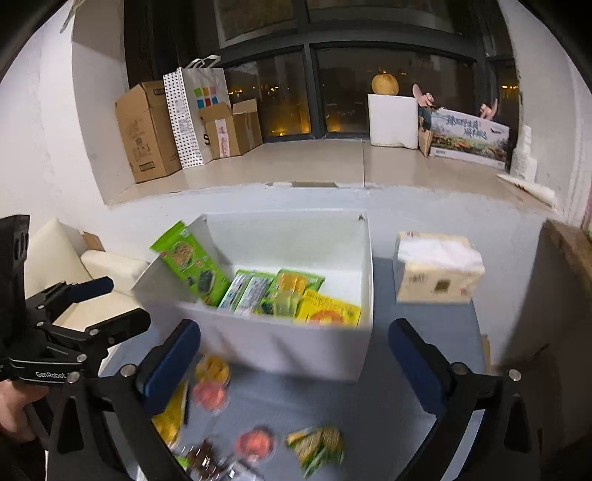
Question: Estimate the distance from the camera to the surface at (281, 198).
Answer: 44.9 cm.

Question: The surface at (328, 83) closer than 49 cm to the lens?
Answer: Nope.

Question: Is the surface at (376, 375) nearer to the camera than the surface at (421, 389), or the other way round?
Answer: The surface at (421, 389).

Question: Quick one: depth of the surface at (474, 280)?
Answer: 25.0 cm.

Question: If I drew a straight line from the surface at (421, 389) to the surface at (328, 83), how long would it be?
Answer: 97.3 cm.

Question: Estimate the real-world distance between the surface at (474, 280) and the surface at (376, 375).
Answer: 19.6 cm.

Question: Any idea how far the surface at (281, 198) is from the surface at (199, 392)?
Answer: 37.2 cm.

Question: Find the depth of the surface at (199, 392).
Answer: 23.7 cm.

